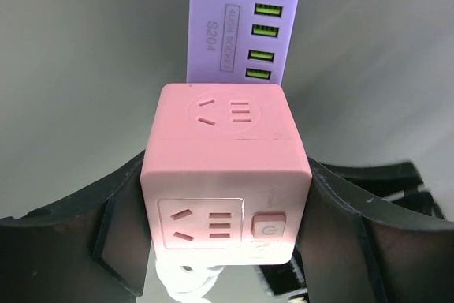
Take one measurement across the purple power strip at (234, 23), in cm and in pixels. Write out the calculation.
Real size ≈ 4.7 cm
Endpoints: (189, 22), (292, 26)
Apparent size = sqrt((292 - 189)^2 + (26 - 22)^2) = 103 px
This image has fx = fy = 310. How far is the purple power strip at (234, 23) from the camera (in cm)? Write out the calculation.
Depth = focal length * real size / apparent size = 310 * 4.7 / 103 = 14.1 cm
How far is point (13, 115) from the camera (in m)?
0.205
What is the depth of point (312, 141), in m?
0.282
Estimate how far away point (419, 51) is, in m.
0.263
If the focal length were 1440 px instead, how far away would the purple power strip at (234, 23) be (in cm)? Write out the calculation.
Depth = focal length * real size / apparent size = 1440 * 4.7 / 103 = 65.7 cm
